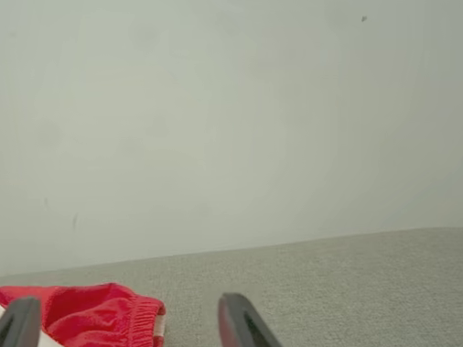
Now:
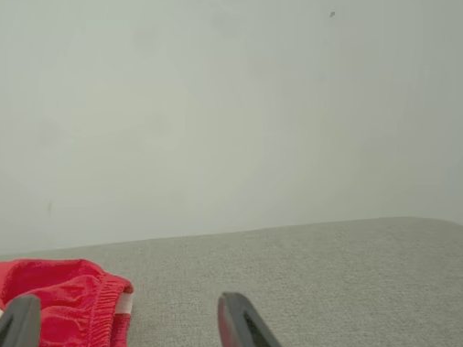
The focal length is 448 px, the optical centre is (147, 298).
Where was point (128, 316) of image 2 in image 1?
[162, 339]
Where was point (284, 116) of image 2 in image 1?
[313, 125]
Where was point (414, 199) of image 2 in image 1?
[452, 207]
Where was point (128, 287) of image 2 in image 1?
[161, 308]
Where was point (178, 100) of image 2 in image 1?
[204, 112]
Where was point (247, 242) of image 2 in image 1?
[281, 257]
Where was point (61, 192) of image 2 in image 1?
[86, 208]
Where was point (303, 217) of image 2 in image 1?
[334, 228]
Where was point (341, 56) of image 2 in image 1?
[373, 62]
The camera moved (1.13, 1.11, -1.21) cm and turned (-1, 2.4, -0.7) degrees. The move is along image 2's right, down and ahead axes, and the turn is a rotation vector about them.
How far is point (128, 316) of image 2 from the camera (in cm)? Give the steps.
In image 1: (162, 339)
Lens distortion: small
With the camera's turn undone = (162, 339) rotated by (1, -2.4, 0.7) degrees = (143, 331)
Disparity in x = 143 - 128 = 15 px
Pixels from centre = 143 - 147 = -4 px
Depth = (focal length × move right - pixels from centre × move ahead) / disparity = (448 × 1.13 - (-4) × (-1.21)) / 15 = (506.24 - 4.84) / 15 = 501.4 / 15 = 33.4 cm
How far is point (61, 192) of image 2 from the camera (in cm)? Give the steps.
In image 1: (86, 208)
Lens distortion: small
With the camera's turn undone = (86, 208) rotated by (1, -2.4, 0.7) degrees = (68, 198)
Disparity in x = 68 - 61 = 7 px, too small to triangulate
Depth ≈ 63.5 cm
